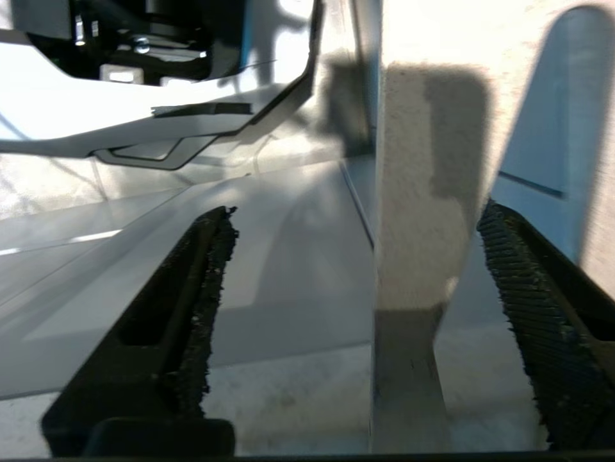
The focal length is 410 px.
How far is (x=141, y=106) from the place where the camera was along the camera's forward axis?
653 millimetres

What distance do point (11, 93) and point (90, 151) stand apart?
0.13 metres

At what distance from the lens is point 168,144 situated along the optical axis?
0.70 metres

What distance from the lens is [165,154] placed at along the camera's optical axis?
2.364 feet

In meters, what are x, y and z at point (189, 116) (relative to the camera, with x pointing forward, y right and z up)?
(0.658, -0.186, 0.180)

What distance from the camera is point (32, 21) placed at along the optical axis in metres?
0.70

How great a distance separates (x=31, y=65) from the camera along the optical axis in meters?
0.63

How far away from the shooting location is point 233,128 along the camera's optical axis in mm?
671

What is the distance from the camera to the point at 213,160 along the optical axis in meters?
0.88

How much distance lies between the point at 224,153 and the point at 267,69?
26.1cm

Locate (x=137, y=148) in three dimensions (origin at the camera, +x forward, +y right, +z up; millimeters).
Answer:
(709, -289, 140)

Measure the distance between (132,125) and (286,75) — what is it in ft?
0.85

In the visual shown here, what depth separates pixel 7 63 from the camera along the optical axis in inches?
24.81

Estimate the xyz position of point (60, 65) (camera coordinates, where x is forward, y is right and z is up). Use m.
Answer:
(0.656, -0.388, 0.260)

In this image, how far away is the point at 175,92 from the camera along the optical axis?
2.133ft

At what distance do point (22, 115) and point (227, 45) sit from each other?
33.8cm

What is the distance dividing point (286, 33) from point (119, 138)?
31.7 centimetres

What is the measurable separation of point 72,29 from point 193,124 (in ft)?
0.96
